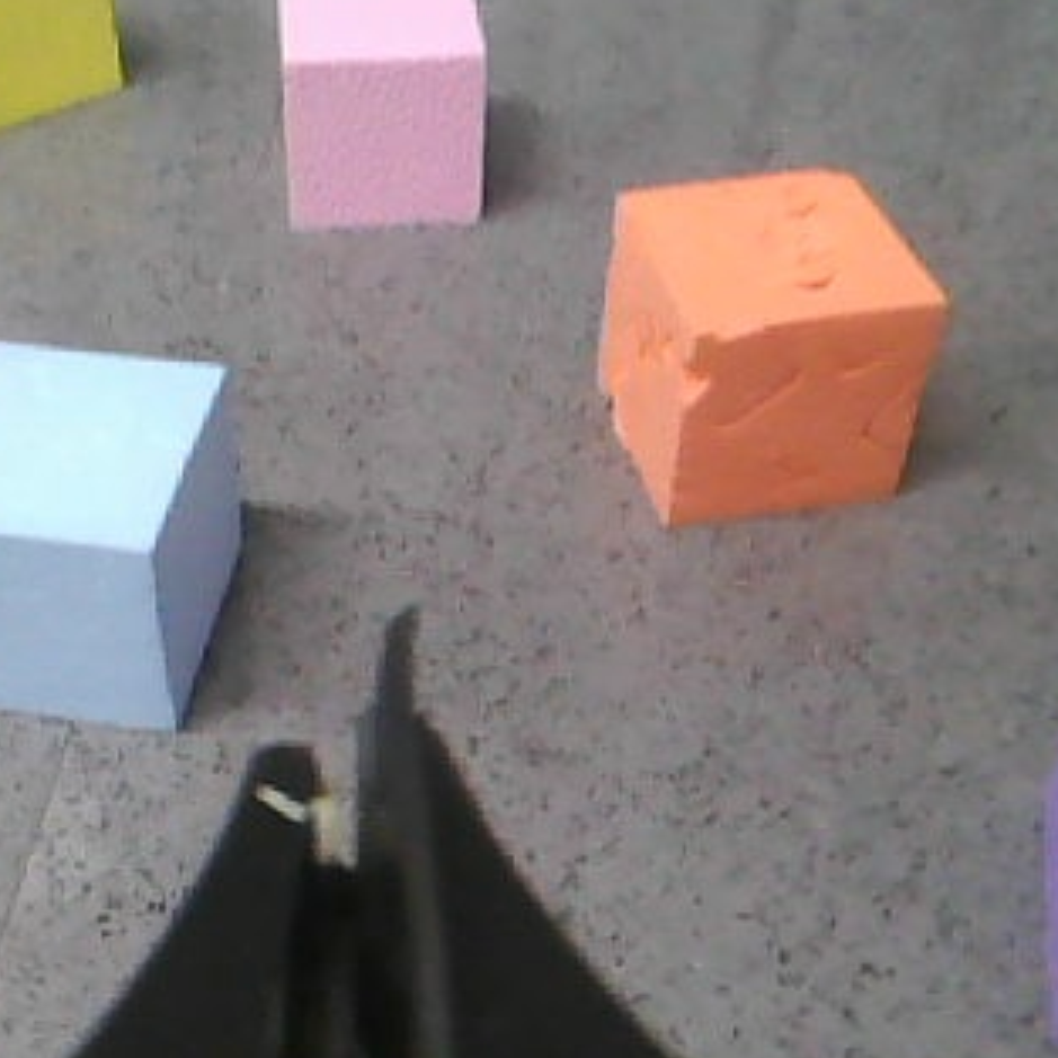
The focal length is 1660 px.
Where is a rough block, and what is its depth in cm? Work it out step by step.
Pixel: (380, 45)
Edges: (285, 100), (485, 91)
Span in pixels = sqrt((485 - 285)^2 + (100 - 91)^2) = 200 px
True span ≈ 5.9 cm
Depth = focal length * true span / span in pixels = 1660 * 5.9 / 200 = 49.0 cm
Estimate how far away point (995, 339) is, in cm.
46.3
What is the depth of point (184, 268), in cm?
50.5
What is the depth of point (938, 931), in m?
0.322
